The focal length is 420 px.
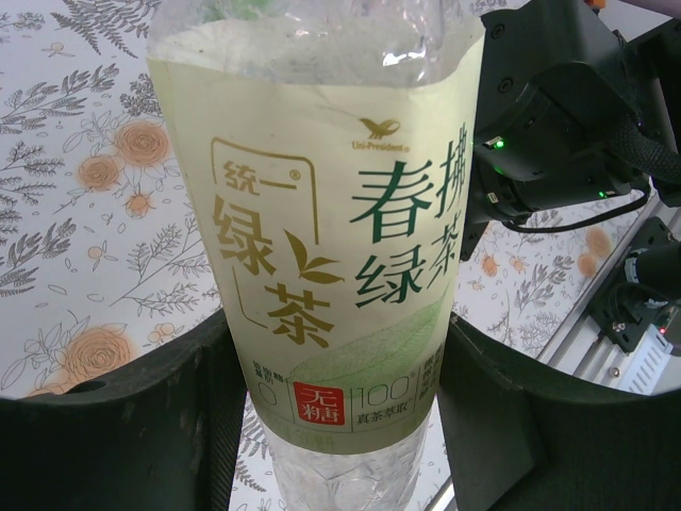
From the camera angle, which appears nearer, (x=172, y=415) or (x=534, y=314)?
(x=172, y=415)

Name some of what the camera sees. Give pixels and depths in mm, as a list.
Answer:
- yellow-labelled bottle [319, 245]: 72 mm

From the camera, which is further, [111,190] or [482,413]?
[111,190]

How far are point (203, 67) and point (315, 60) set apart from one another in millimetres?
17

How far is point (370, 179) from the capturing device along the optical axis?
66 mm

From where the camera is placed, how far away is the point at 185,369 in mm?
85

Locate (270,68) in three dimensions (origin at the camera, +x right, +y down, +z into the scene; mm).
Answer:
(-10, -28, 61)

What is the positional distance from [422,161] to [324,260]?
2.4cm

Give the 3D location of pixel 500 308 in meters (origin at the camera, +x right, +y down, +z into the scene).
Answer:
(0.167, 0.053, 0.422)

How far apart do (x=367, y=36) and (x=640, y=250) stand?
56.8 centimetres

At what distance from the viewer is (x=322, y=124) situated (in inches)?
2.39

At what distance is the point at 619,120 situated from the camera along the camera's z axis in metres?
0.173

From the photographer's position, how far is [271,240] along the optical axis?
73 millimetres

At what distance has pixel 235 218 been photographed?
0.242ft

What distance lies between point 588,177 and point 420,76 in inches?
7.37

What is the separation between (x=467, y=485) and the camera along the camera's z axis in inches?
4.20

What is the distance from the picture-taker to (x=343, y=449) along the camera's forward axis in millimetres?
114

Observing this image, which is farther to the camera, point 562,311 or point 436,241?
point 562,311
